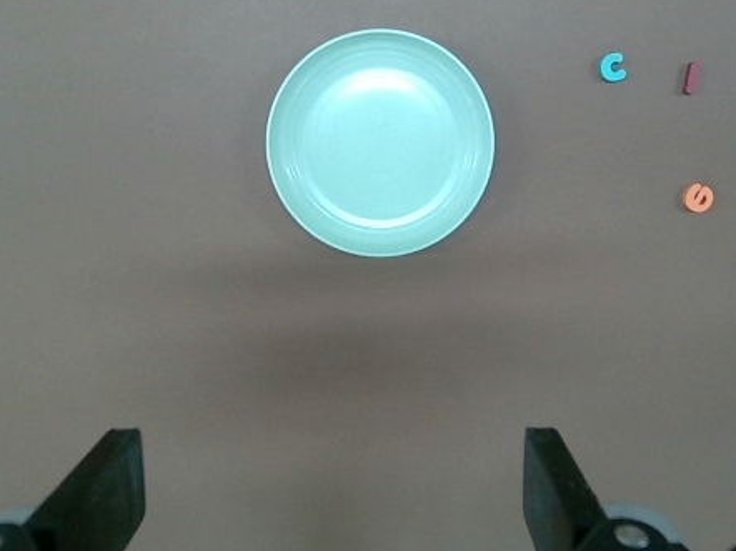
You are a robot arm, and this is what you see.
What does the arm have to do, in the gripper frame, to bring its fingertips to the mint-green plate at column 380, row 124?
Right 1.3 centimeters, up 9.2 centimeters, forward 42.0 centimeters.
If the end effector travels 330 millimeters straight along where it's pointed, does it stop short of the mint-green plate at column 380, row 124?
Yes.
